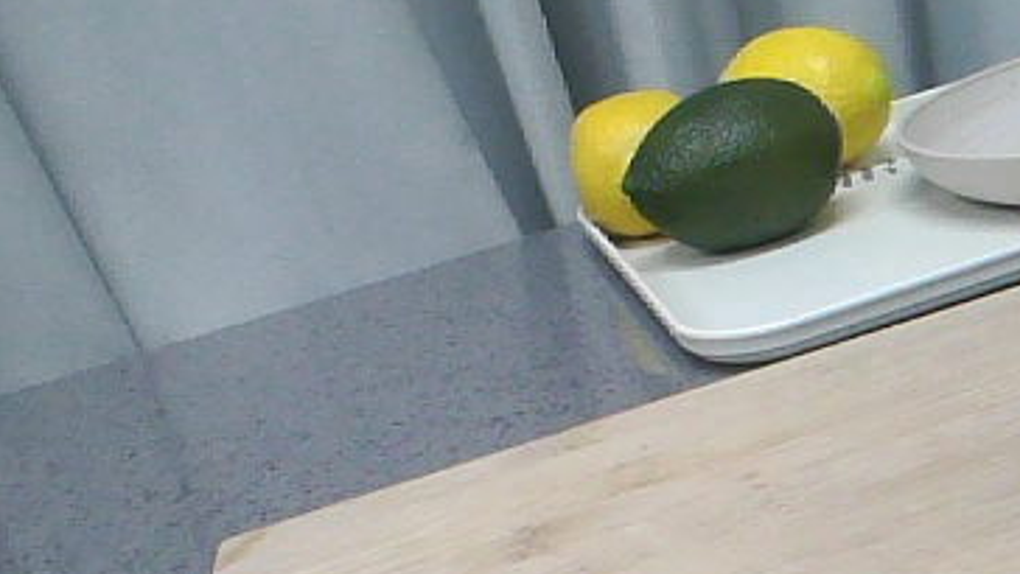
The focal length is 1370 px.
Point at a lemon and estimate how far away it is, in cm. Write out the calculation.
Position in the image: (609, 127)
Opposite edges: (607, 228), (628, 92)
Size in the image = √((628 − 607)² + (228 − 92)²) = 138 px
Actual size ≈ 5.9 cm
Distance from the camera = focal length × actual size ÷ size in the image = 1370 × 5.9 ÷ 138 = 58.6 cm
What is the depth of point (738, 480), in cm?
32.7
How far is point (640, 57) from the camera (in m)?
0.695
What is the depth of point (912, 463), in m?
0.313
